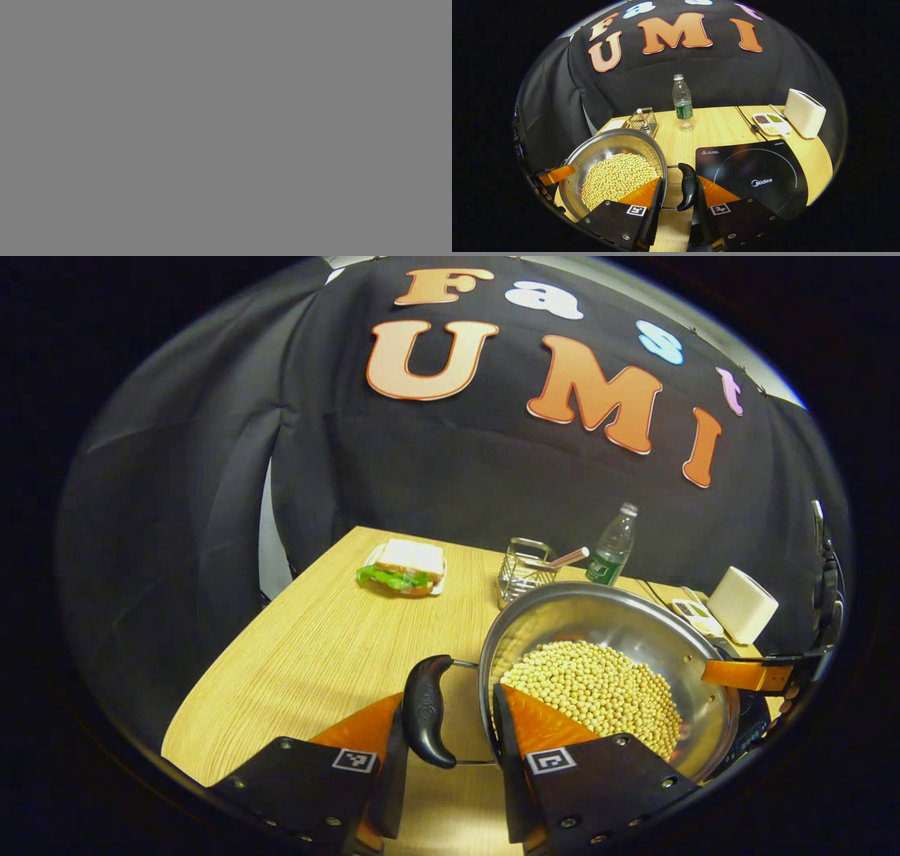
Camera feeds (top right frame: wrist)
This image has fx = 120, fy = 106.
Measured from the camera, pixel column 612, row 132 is 0.242 metres away.
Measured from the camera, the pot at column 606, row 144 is 0.247 metres away.
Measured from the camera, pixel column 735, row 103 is 0.585 metres away.
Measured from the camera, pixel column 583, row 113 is 0.586 metres away.
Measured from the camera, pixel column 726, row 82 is 0.519 metres away.
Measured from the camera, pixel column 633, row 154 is 0.248 metres away.
